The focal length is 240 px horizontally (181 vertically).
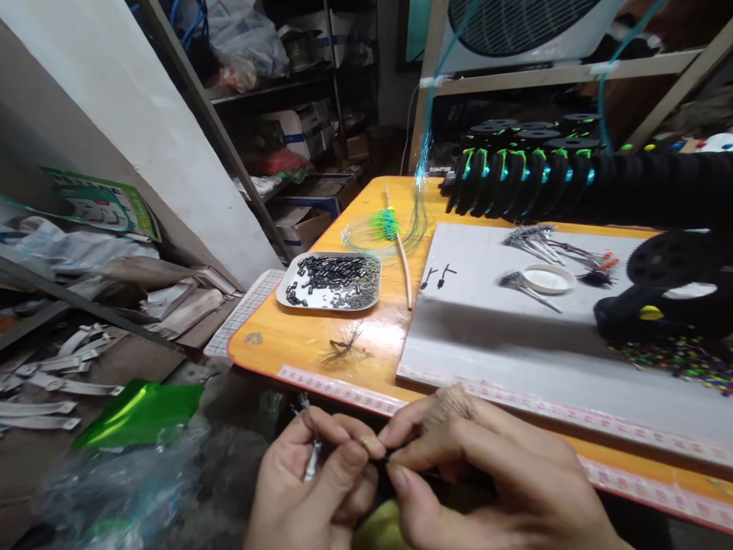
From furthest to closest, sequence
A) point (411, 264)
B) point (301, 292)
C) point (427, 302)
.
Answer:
point (411, 264)
point (301, 292)
point (427, 302)

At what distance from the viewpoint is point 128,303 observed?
67.7 cm

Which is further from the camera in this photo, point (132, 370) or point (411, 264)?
point (132, 370)

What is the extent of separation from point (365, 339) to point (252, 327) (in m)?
0.141

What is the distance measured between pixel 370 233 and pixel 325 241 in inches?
3.26

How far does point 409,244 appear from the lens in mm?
419

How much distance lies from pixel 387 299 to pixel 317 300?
3.66 inches

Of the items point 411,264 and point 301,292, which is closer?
point 301,292

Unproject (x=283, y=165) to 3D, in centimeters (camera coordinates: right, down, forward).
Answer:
(-36.4, -64.0, 102.7)

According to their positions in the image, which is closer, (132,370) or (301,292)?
(301,292)

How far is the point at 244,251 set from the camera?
2.844ft

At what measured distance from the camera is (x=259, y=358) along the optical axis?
259 millimetres

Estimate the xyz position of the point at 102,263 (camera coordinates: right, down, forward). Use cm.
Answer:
(-68.8, -4.1, 56.1)

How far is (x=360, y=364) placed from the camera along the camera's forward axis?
25.3 centimetres

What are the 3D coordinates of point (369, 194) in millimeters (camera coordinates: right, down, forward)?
(6, -252, 573)

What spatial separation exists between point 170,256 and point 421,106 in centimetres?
92.7

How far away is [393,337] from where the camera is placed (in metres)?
0.282

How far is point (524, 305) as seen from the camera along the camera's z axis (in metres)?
0.298

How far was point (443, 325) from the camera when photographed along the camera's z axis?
0.902 feet

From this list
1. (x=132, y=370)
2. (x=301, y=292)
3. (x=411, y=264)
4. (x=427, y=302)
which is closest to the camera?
(x=427, y=302)

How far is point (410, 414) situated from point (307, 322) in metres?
0.177

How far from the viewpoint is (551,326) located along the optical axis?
0.908 ft

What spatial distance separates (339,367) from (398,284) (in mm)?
163
